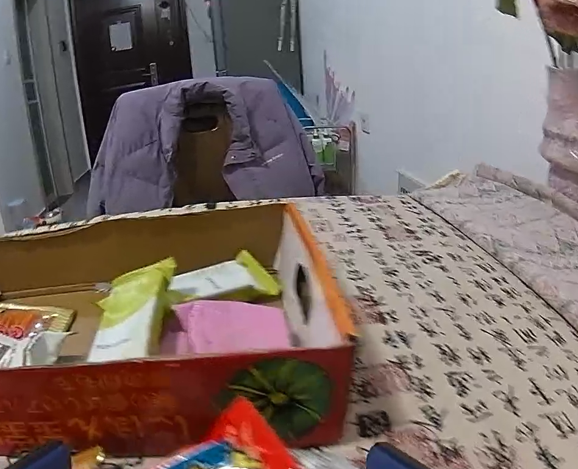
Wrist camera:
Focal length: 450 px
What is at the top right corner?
It is a pink vase with flowers in it.
Estimate how far from the lens the surface at (x=283, y=165) is. (Unit: centimeters) Just the number.
118.1
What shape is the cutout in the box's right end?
Oval
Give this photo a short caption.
Snack box on a patterned tabletop
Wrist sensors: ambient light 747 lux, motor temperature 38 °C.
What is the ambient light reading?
747 lux
Between the purple jacket near (x=138, y=142) and the surface at (x=359, y=121), how much farther out is the latter (centimeters)? Just the number.
83.4
